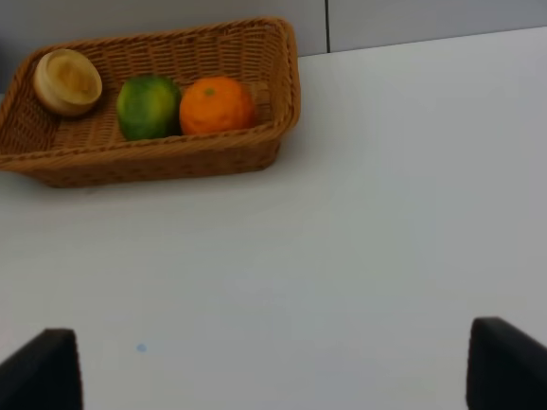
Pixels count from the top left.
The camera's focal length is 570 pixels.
From the fingertips, the distance to the orange seen at (x=218, y=104) comes to 42.5 centimeters.
Taken left-right from the claw, the tan basket seen at (x=61, y=151) is located 17.4 centimeters left.
The tan basket seen at (x=61, y=151) lies ahead of the gripper tips, along the gripper axis, by 39.5 centimeters.
